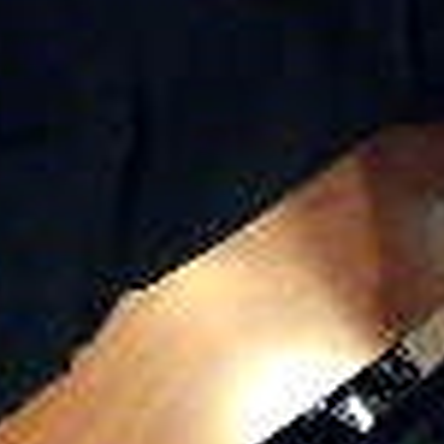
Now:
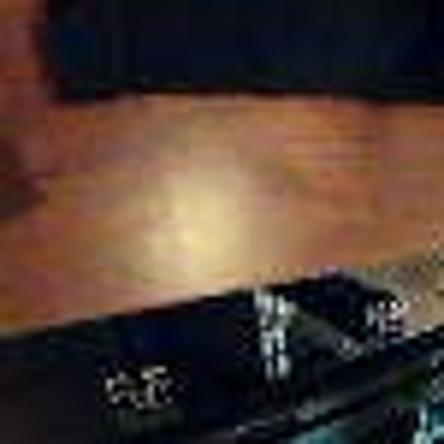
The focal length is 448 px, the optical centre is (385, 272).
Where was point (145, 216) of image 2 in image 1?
out of view
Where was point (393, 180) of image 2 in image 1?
[351, 273]
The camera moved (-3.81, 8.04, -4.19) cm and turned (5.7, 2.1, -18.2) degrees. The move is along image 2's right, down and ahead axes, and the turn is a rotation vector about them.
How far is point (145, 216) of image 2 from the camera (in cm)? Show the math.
In image 1: out of view, so can't triangulate
Depth by eye ≈ 20.9 cm
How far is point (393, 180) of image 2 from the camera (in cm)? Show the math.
In image 1: (351, 273)
Lens distortion: small
Without the rotation = (351, 273) rotated by (-5.7, -2.1, 18.2) degrees = (329, 304)
Parallax in y = 304 - 180 = 124 px
Pixels from centre = 304 - 272 = 32 px
Depth = (focal length · move down - pixels from centre · move ahead) / parallax = (448 · 8.04 - 32 · (-4.19)) / 124 = (3601.92 - (-134.08)) / 124 = 3736 / 124 = 30.1 cm
